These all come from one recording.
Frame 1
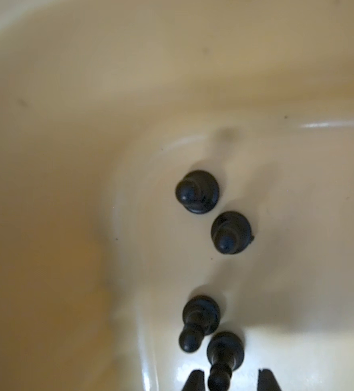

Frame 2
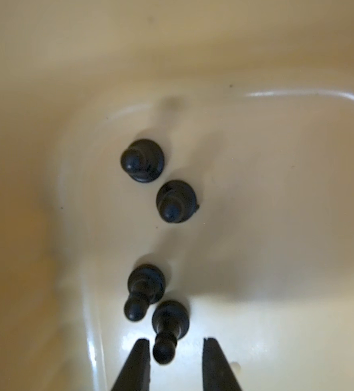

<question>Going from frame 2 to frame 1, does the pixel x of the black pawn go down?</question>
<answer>no</answer>
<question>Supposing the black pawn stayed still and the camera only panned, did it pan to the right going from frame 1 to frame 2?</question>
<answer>yes</answer>
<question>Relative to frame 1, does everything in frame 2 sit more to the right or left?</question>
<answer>left</answer>
